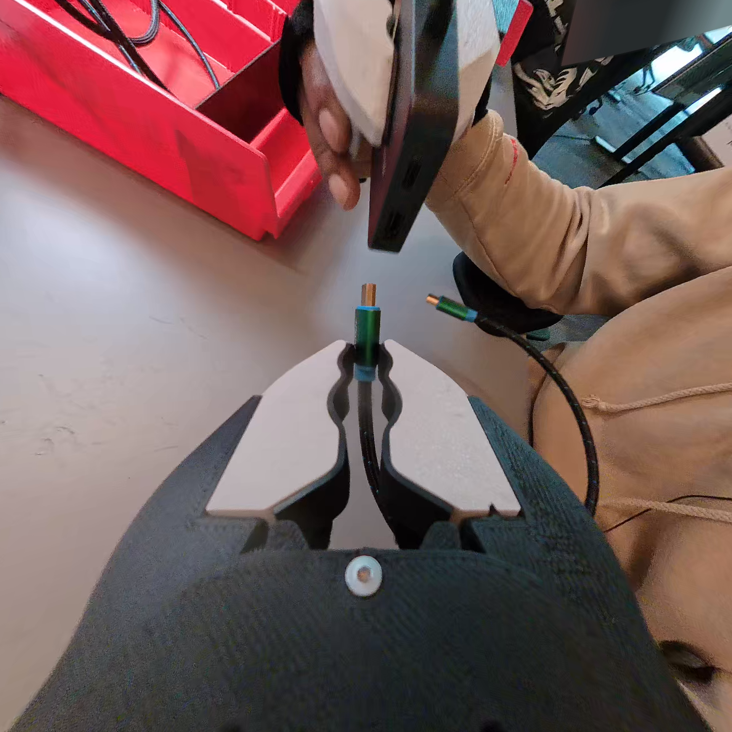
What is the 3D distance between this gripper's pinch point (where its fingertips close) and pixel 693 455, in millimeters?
305

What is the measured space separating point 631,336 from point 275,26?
47.3 centimetres

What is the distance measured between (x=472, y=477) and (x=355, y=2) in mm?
149

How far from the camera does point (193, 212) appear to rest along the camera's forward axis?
28.5 cm

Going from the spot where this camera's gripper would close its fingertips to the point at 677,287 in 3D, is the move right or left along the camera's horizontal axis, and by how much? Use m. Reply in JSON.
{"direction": "right", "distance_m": 0.294}

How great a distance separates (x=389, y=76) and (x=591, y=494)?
325mm

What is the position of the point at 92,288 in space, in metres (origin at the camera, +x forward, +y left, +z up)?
(0.235, 0.209, 0.060)

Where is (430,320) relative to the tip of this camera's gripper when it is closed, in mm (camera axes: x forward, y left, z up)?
(211, -75, 43)

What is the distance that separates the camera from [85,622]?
0.157ft

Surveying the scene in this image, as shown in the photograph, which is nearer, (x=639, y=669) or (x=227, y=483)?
(x=639, y=669)

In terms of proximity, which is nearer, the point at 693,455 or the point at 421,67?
the point at 421,67

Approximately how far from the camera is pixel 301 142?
358mm

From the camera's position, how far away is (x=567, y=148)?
2.338 m

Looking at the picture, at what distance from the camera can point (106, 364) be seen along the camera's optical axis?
0.224 meters

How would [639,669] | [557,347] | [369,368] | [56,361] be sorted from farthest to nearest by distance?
1. [557,347]
2. [56,361]
3. [369,368]
4. [639,669]

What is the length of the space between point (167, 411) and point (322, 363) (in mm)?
182

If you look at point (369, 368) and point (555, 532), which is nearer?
point (555, 532)

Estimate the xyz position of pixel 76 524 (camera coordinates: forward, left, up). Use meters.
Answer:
(0.192, 0.181, -0.099)

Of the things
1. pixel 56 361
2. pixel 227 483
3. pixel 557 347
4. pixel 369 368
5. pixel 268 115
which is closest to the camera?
pixel 227 483

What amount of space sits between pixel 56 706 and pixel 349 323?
0.944 ft

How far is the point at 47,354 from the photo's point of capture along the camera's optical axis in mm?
212

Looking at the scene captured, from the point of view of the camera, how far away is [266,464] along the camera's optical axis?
7.3 cm

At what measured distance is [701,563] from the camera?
0.231 meters

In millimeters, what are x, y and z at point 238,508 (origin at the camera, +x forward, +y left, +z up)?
(64, 26, -29)

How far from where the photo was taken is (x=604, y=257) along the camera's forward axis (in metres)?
0.317

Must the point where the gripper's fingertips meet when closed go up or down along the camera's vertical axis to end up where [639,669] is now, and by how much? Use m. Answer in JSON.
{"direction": "down", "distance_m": 0.052}

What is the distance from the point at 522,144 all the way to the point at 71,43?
1031 millimetres
